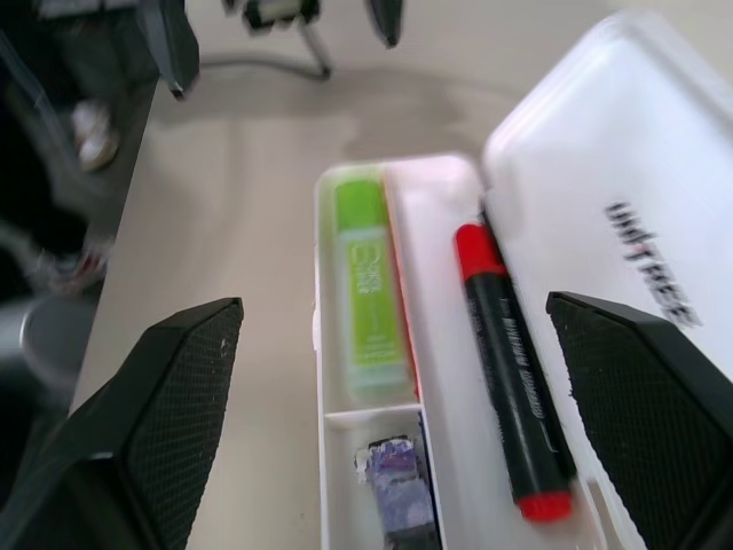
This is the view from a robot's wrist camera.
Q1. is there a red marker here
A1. yep

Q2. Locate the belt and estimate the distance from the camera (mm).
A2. I can't tell, because I don't see any belt.

